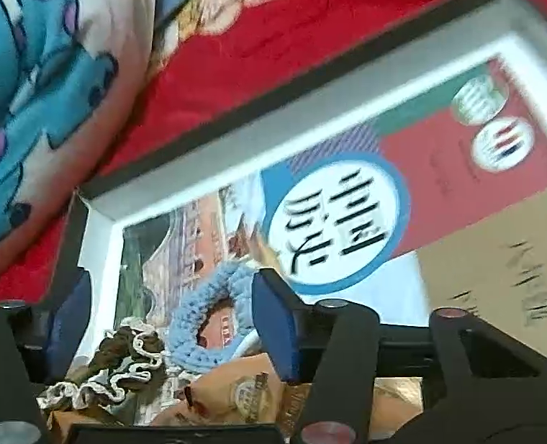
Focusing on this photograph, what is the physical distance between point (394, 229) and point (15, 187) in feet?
0.998

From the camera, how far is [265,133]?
328mm

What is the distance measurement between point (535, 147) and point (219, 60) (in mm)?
299

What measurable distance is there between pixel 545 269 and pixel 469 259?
0.036 metres

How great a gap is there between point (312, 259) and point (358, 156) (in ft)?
0.209

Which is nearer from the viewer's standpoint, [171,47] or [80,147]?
[80,147]

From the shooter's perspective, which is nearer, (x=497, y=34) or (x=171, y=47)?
(x=497, y=34)

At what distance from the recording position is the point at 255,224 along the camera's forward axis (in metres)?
0.306

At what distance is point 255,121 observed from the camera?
32.6cm

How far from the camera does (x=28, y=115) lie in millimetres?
394

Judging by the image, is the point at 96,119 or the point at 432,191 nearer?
the point at 432,191

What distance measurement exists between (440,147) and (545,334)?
4.52 inches

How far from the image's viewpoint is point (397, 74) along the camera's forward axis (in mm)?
299

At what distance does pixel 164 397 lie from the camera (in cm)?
26.5

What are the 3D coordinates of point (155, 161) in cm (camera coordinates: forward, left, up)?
(34.8, 7.8, 4.0)

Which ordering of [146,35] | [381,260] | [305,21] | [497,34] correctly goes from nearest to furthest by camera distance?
[381,260], [497,34], [305,21], [146,35]

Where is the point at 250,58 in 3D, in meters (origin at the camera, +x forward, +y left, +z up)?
(0.426, 0.017, 0.133)

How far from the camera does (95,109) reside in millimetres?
417

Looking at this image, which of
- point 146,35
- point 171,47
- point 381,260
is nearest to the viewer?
point 381,260

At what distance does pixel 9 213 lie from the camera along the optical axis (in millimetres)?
403

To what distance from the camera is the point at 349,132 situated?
0.306 m

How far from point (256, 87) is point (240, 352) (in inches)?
8.65

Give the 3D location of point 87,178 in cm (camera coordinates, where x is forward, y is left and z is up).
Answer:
(44.4, 16.0, 3.6)
